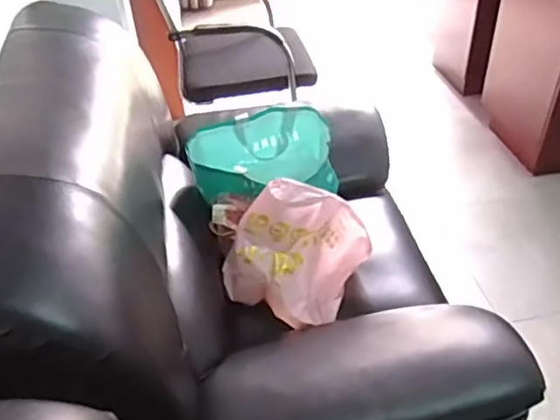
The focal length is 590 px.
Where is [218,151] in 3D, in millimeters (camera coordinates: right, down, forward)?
(-147, -136, 1481)

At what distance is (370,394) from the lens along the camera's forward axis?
951 mm

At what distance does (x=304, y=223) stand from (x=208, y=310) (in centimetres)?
28.6

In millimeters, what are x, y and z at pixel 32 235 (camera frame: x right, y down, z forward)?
(-338, 37, 817)

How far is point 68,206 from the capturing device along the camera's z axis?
34.12 inches

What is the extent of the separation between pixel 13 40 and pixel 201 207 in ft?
1.776

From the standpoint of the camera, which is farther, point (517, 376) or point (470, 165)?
point (470, 165)

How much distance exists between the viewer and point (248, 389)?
0.973m

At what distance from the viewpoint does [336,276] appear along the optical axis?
1.320m

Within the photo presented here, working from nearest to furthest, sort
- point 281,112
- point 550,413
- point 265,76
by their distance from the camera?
1. point 281,112
2. point 550,413
3. point 265,76

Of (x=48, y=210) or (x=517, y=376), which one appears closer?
(x=48, y=210)

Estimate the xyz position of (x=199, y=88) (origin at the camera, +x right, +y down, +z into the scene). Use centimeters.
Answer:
(-30.8, -45.8, 237.9)

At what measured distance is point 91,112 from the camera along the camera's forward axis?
45.05 inches

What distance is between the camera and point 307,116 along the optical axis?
1492 millimetres

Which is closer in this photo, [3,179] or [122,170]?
[3,179]

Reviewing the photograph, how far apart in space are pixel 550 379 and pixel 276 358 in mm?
1021

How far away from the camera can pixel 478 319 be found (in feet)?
3.670

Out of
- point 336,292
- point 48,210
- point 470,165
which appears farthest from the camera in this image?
point 470,165

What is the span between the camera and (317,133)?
1.498 m

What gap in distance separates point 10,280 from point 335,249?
0.730 m

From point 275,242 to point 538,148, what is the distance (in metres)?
1.822

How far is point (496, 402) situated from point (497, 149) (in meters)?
2.040

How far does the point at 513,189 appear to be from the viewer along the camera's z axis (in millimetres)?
2542
